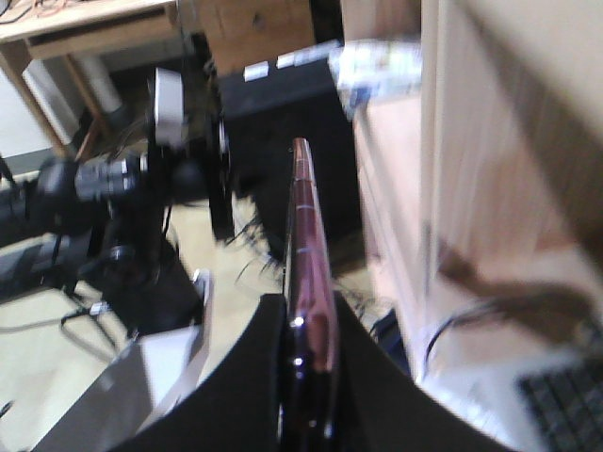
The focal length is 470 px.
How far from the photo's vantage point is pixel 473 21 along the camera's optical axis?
13.16 inches

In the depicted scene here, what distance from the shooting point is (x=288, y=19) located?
1.748 m

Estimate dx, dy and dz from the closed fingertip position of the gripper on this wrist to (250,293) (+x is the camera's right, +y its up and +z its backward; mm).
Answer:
(-176, -246, -1444)

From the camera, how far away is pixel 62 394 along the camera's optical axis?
4.601 feet

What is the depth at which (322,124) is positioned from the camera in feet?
4.315

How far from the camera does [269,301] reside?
109 mm

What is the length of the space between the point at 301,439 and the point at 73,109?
260.7 cm

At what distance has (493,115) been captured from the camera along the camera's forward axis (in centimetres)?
39.2

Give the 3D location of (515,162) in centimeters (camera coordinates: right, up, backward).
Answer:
(19.5, 4.5, -42.9)

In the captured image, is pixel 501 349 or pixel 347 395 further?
pixel 501 349

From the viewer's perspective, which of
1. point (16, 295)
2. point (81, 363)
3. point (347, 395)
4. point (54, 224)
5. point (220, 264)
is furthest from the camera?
point (220, 264)

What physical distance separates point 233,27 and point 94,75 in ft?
3.506

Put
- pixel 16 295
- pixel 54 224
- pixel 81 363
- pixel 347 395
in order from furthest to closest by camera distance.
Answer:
1. pixel 81 363
2. pixel 16 295
3. pixel 54 224
4. pixel 347 395

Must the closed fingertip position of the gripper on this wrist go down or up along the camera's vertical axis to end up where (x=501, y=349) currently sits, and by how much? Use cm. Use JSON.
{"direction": "down", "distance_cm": 11.1}

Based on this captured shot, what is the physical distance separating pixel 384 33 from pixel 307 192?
2.933 ft

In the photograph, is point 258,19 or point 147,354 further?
point 258,19

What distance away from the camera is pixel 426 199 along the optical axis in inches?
18.92

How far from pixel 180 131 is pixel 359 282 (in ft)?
3.856

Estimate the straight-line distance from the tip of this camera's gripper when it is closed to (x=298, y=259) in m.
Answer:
0.023

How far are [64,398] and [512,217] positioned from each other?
1.406m

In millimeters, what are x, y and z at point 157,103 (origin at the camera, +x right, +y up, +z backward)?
(-125, 94, -403)

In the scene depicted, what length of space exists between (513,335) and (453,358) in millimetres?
65

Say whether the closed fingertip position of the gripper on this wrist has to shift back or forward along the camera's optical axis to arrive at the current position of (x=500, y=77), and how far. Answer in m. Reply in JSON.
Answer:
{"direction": "forward", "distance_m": 0.248}

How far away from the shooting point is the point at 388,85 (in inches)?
33.83

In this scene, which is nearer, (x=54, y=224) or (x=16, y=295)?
(x=54, y=224)

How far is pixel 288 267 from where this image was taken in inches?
4.35

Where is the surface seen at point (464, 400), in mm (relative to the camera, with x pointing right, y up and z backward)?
(150, -176, -437)
